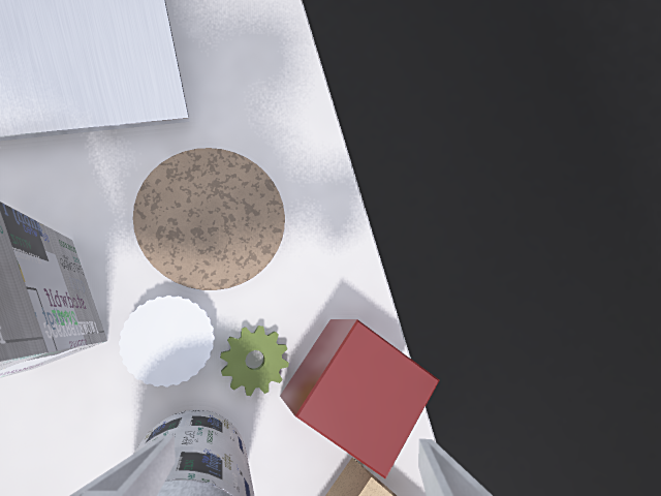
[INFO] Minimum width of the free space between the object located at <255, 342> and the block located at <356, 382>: 0.6 centimeters
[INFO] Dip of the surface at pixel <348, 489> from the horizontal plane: 90 deg
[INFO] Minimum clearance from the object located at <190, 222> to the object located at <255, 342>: 2.7 centimeters
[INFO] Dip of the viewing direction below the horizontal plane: 72 deg
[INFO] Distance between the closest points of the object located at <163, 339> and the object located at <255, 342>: 0.6 centimeters
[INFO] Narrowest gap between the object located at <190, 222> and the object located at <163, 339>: 0.8 centimeters
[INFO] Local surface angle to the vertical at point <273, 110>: 90 deg
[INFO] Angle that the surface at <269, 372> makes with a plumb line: 90 deg
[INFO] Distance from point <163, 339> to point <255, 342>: 5.5 centimeters
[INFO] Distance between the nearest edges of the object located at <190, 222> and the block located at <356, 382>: 5.8 centimeters
